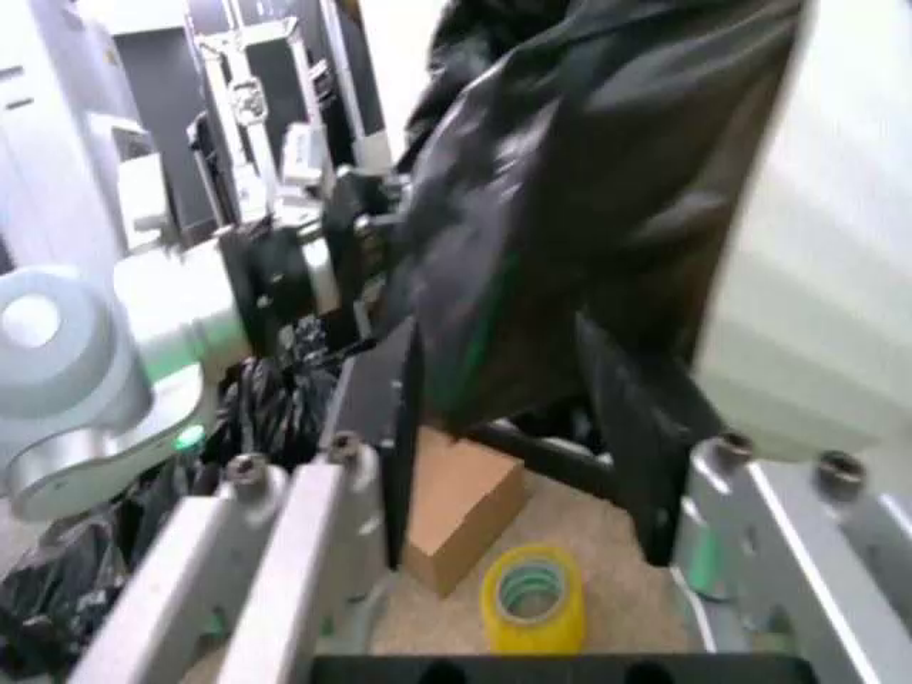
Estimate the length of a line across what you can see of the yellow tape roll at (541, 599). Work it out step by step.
Physical size ~ 11.9 cm
Edge pixels: (480, 599), (582, 599)
Size in pixels = 582 - 480 = 102 px
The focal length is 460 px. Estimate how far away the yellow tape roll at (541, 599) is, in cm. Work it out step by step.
Depth = focal length * physical size / size in pixels = 460 * 11.9 / 102 = 53.7 cm
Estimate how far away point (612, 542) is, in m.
0.626
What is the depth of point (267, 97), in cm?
109.7
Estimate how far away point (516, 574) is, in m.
0.586
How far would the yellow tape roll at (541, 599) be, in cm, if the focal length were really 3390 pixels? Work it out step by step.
Depth = focal length * physical size / size in pixels = 3390 * 11.9 / 102 = 395.5 cm
